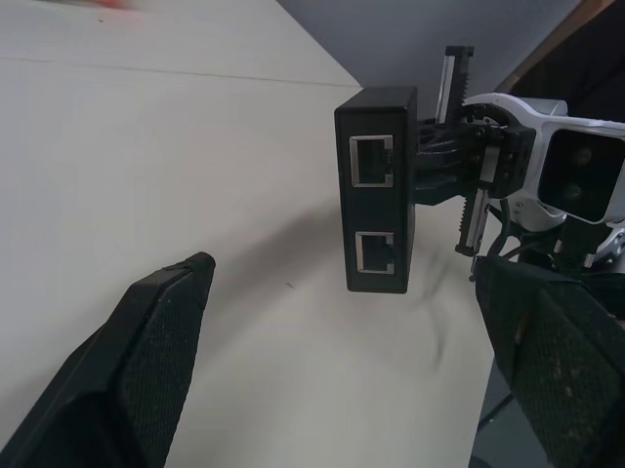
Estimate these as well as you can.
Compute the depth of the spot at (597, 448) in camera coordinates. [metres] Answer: ~0.061 metres.
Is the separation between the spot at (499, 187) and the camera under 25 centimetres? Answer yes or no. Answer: Yes.
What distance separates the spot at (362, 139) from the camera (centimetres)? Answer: ~12.8 centimetres.
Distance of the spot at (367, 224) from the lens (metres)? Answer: ~0.141 metres.
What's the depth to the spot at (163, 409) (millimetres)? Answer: ~70 millimetres.
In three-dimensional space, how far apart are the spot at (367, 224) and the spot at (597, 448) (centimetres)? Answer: ~9.2 centimetres.
